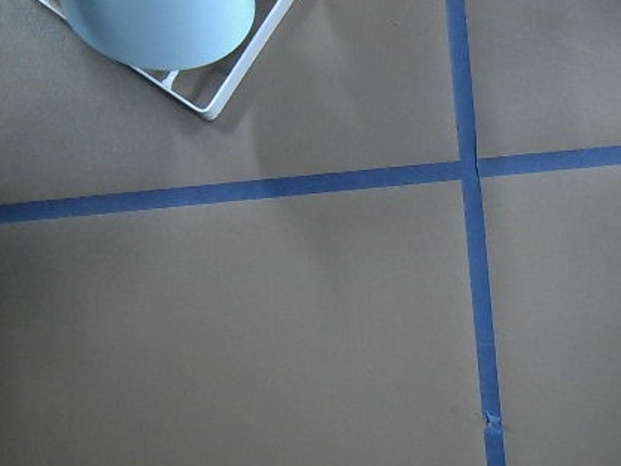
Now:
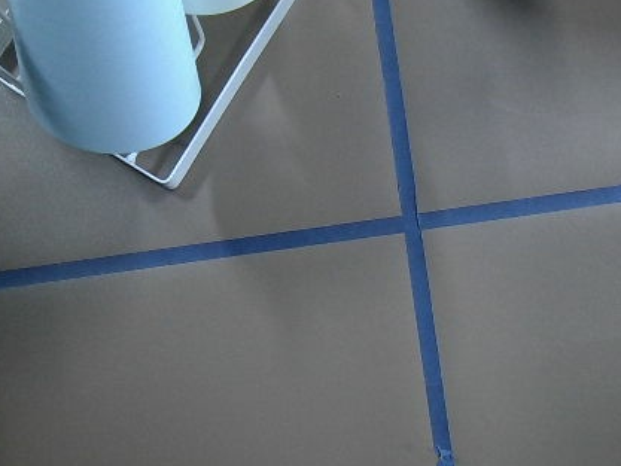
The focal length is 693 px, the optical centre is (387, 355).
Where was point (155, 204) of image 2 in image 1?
[191, 136]
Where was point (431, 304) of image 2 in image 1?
[486, 259]
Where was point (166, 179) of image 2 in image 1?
[204, 108]
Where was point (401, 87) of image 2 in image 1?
[465, 18]
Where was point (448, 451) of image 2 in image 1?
[498, 418]
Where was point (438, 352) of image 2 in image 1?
[492, 311]
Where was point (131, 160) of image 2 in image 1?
[170, 82]
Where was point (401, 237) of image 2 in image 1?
[458, 184]
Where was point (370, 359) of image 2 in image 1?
[418, 316]
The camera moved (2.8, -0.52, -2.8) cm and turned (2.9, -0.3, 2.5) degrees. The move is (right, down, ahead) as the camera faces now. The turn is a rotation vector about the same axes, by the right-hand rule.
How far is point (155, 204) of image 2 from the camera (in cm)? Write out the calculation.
Match in image 1: (191, 136)
Lens distortion: small
With the camera's turn undone = (191, 136) rotated by (-2.9, 0.3, -2.5) degrees = (189, 183)
Disparity in x = 189 - 155 = 34 px
Pixels from centre = 189 - 387 = -198 px
Depth = (focal length × move right - pixels from centre × move ahead) / disparity = (693 × 2.8 - (-198) × (-2.8)) / 34 = (1940.4 - 554.4) / 34 = 1386 / 34 = 40.8 cm
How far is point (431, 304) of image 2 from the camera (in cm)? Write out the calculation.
Match in image 1: (486, 259)
Lens distortion: small
With the camera's turn undone = (486, 259) rotated by (-2.9, 0.3, -2.5) degrees = (486, 290)
Disparity in x = 486 - 431 = 55 px
Pixels from centre = 486 - 387 = 99 px
Depth = (focal length × move right - pixels from centre × move ahead) / disparity = (693 × 2.8 - 99 × (-2.8)) / 55 = (1940.4 - (-277.2)) / 55 = 2217.6 / 55 = 40.3 cm
